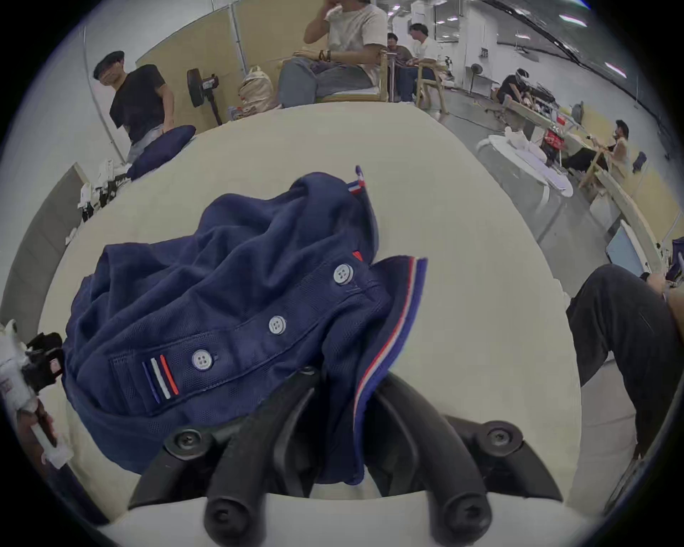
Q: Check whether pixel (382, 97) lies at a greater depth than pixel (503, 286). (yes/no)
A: yes
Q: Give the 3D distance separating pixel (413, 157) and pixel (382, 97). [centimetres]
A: around 87 centimeters
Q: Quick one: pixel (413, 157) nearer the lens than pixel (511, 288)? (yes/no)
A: no
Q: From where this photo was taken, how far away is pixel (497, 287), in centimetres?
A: around 14 centimeters
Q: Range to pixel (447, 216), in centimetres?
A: around 18 centimeters
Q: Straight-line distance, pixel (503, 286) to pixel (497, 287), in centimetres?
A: around 1 centimeter
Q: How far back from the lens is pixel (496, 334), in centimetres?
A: around 12 centimeters
